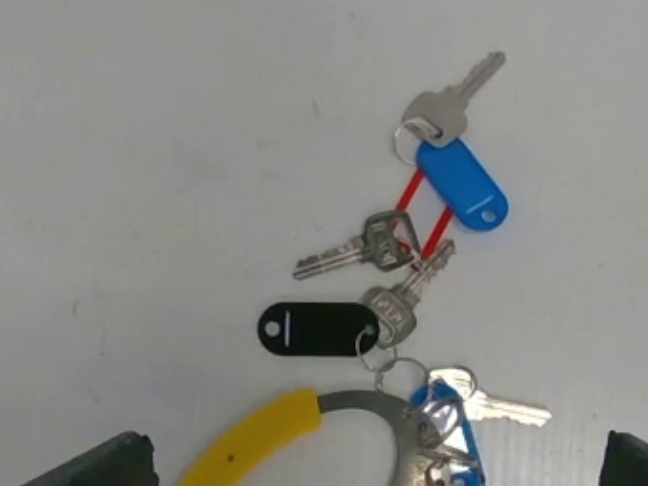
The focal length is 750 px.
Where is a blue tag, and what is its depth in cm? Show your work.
Pixel: (457, 175)
Opposite edges: (431, 143), (496, 226)
Apparent size = √((496 - 431)² + (226 - 143)²) = 105 px
Actual size ≈ 4.4 cm
Distance from the camera = focal length × actual size / apparent size = 750 × 4.4 / 105 = 31.4 cm
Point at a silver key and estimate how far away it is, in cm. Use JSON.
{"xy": [440, 108], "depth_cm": 31.7}
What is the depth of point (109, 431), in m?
0.30
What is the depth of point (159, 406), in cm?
29.9
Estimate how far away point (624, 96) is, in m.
0.32
